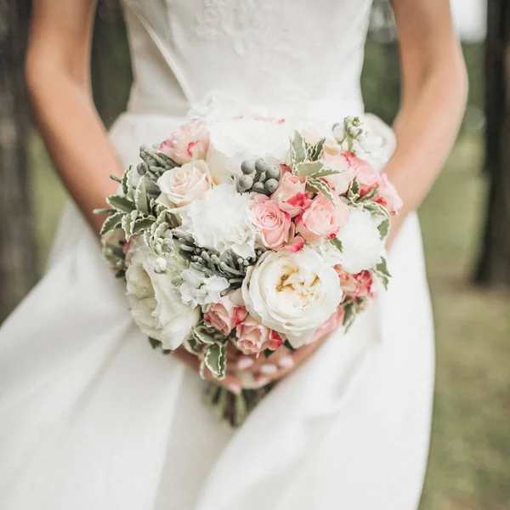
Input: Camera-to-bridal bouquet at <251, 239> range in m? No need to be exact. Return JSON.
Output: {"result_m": 0.71}
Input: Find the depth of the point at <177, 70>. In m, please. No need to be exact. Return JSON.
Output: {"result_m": 0.88}
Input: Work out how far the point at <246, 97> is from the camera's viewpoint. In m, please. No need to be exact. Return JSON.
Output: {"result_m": 0.89}
